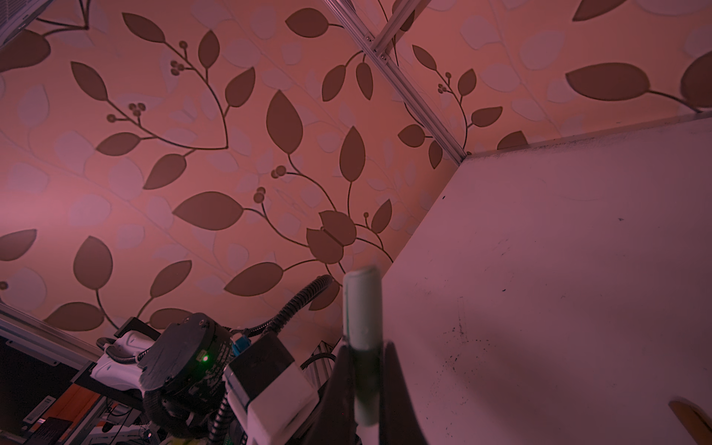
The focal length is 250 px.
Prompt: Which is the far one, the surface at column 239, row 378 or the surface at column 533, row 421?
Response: The surface at column 533, row 421

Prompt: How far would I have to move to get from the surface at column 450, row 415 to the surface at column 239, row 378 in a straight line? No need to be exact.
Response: Approx. 362 mm

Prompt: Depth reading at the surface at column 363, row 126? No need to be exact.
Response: Approx. 767 mm

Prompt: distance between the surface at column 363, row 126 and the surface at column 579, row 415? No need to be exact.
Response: Approx. 719 mm

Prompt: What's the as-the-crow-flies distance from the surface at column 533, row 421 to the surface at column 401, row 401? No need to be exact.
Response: Approx. 353 mm

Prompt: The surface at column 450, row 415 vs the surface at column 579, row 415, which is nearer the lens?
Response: The surface at column 579, row 415

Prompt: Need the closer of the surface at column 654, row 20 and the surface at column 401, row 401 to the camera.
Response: The surface at column 401, row 401

